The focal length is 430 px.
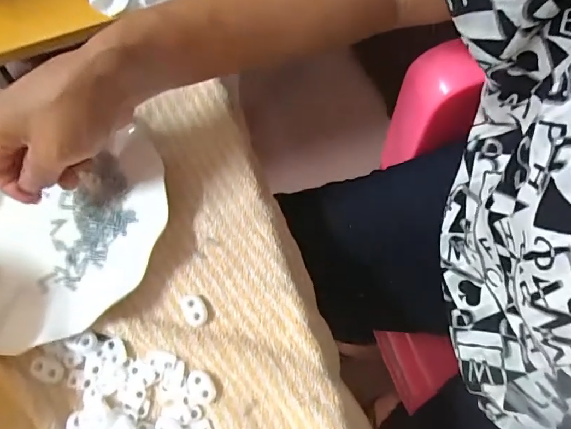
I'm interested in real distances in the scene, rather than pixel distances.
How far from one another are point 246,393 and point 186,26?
23.8 centimetres

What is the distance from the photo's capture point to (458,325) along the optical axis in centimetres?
33.4

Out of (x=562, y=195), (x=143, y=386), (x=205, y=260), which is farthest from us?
(x=205, y=260)

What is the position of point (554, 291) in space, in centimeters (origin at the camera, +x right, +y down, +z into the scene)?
(13.2, 3.8, 20.5)

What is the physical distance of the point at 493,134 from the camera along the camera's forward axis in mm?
319

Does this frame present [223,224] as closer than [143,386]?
No

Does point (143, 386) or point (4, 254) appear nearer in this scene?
point (143, 386)

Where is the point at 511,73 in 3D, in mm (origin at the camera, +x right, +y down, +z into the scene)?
(142, -88, 262)

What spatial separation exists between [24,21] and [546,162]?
52.8 centimetres

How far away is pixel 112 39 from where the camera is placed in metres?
0.252

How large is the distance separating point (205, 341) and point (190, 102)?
0.198 metres

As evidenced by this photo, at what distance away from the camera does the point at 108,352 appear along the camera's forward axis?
30.0 cm

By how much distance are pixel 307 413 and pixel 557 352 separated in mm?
152

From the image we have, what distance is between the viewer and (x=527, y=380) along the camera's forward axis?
0.961 ft

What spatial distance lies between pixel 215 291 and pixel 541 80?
0.846 ft

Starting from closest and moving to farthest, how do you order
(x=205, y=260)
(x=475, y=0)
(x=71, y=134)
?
1. (x=475, y=0)
2. (x=71, y=134)
3. (x=205, y=260)

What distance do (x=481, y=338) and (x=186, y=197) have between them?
0.252m

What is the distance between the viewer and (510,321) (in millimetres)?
301

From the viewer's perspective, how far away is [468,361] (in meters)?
0.326

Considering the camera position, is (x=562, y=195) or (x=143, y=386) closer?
(x=562, y=195)

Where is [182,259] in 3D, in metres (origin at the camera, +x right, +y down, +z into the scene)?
(-0.077, 0.034, 0.324)

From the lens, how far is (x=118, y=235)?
32.8 centimetres

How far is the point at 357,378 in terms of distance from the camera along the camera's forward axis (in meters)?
0.712
